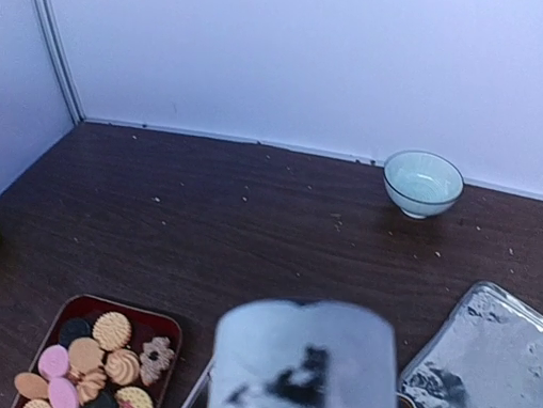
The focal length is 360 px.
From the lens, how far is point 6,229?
1.696 ft

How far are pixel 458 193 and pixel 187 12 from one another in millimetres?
504

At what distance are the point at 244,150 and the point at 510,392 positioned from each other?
1.752 feet

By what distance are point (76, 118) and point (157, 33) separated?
1.172ft

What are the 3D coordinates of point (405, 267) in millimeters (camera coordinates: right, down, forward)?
(164, 79, 420)

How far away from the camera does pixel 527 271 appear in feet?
1.278

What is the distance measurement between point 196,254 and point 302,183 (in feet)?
0.640

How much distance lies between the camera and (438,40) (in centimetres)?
42.8

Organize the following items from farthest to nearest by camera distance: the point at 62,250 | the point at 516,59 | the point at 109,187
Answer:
the point at 109,187
the point at 62,250
the point at 516,59

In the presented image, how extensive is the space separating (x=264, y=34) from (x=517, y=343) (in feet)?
1.801

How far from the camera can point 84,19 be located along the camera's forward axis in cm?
61.1

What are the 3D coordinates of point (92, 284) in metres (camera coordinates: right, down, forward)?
(-0.237, 0.105, 0.430)

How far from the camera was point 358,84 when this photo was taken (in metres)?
0.520

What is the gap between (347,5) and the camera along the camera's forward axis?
0.447 m

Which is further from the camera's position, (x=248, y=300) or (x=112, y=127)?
(x=112, y=127)

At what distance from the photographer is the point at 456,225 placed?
0.461 m

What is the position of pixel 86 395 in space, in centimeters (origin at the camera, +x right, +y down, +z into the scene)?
(-18.6, 18.7, 29.3)

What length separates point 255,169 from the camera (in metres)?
0.580

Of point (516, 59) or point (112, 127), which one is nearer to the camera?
point (516, 59)

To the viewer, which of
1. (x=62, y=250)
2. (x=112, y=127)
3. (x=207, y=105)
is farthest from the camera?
(x=112, y=127)

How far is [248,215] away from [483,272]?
327mm

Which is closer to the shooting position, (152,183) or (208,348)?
(208,348)

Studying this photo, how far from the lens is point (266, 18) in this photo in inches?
19.79
